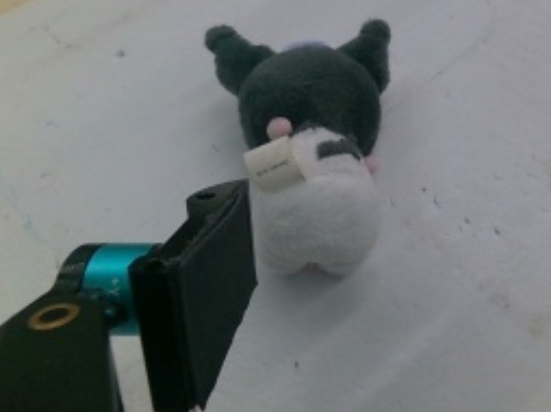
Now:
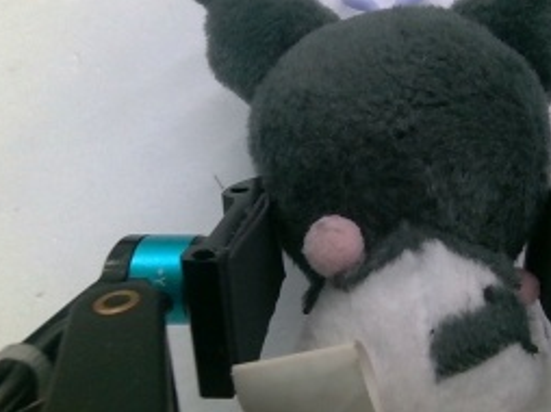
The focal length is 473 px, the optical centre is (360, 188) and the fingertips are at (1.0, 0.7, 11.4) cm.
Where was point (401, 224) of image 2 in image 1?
[306, 120]
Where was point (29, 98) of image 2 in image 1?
[92, 111]
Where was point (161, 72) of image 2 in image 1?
[180, 94]
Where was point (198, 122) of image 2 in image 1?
[204, 118]
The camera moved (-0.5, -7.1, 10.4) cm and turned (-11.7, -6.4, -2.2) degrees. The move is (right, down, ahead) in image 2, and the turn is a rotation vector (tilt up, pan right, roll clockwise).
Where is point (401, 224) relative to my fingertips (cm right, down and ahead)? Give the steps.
Same point in image 1: (306, 120)
Lens distortion: small
Without the rotation = (306, 120) rotated by (11.7, 6.4, 2.2) degrees = (362, 17)
Shift in y = 17 - 224 = -207 px
Pixels from centre = 17 - 188 = -171 px
Depth = (focal length * move down - pixels from centre * move ahead) / shift = (473 * (-7.1) - (-171) * 10.4) / (-207) = (-3358.3 - (-1778.4)) / (-207) = -1579.9 / (-207) = 7.6 cm
Right of the camera = (x - centre x) * depth / focal length = (401 - 360) * 7.6 / 473 = 0.7 cm
Down from the camera = (y - centre y) * depth / focal length = (224 - 188) * 7.6 / 473 = 0.6 cm
From the fingertips = (right, down, depth) - fingertips = (0.7, 0.6, 7.6) - (1.0, 0.7, 11.4) = (-0.3, -0.1, -3.8) cm
Between the fingers? maybe
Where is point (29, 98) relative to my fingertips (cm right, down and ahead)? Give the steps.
Same point in image 1: (92, 111)
Lens distortion: small
Without the rotation = (92, 111) rotated by (11.7, 6.4, 2.2) degrees = (150, 5)
Shift in x = 150 - 29 = 121 px
Pixels from centre = 150 - 360 = -210 px
Depth = (focal length * move right - pixels from centre * move ahead) / shift = (473 * (-0.5) - (-210) * 10.4) / 121 = (-236.5 - (-2184)) / 121 = 1947.5 / 121 = 16.1 cm
Right of the camera = (x - centre x) * depth / focal length = (29 - 360) * 16.1 / 473 = -11.3 cm
Down from the camera = (y - centre y) * depth / focal length = (98 - 188) * 16.1 / 473 = -3.1 cm
From the fingertips = (right, down, depth) - fingertips = (-11.3, -3.1, 16.1) - (1.0, 0.7, 11.4) = (-12.3, -3.8, 4.7) cm
Between the fingers? no
